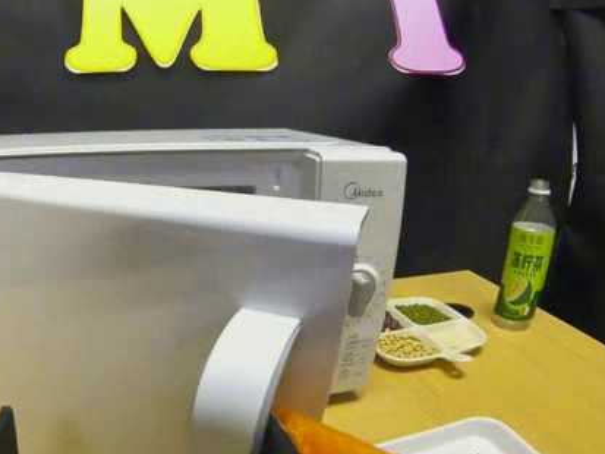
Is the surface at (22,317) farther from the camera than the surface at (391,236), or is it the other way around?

That's the surface at (391,236).

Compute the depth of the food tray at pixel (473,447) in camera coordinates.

Maybe 33.9cm.

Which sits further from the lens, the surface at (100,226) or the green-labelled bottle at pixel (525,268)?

My answer is the green-labelled bottle at pixel (525,268).

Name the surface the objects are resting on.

They are on a light brown, wood-coloured tabletop.

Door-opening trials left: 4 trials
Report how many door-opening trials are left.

4 trials

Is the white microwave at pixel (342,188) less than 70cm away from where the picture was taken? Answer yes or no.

yes

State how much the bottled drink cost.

Can't tell from the photo.

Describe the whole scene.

A white microwave stands with its door open, and something orange is near the door handle. To its right are a divided dish of beans, a bottle with a green label and part of a white tray. Large yellow and pink letters hang on a dark backdrop behind.

